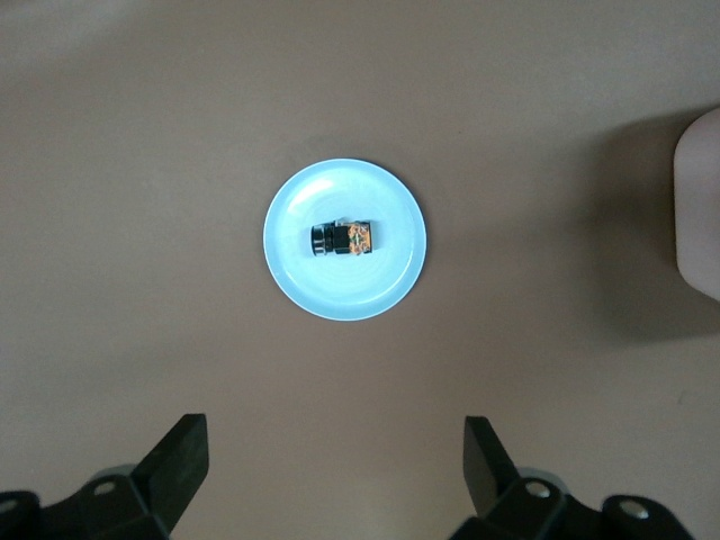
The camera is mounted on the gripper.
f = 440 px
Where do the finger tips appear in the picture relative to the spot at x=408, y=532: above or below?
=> above
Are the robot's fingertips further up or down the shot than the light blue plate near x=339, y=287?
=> down
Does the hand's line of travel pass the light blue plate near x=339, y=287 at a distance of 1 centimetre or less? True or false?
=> false
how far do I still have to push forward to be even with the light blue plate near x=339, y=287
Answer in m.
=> 0.354 metres
